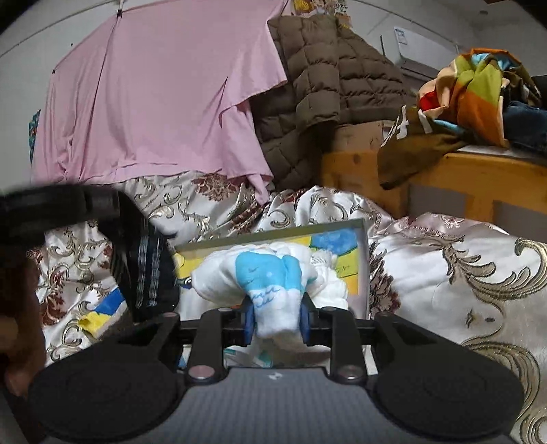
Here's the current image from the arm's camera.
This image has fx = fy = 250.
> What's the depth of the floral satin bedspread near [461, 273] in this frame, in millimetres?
166 millimetres
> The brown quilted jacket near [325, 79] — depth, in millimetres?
543 millimetres
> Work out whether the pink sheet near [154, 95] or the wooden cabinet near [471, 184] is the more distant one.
the pink sheet
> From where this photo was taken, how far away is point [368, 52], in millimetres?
673 millimetres
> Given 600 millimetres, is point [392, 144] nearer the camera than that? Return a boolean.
true
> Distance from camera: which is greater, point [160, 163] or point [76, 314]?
point [160, 163]
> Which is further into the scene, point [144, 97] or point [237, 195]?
point [144, 97]
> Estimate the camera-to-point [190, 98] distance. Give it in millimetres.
899 millimetres
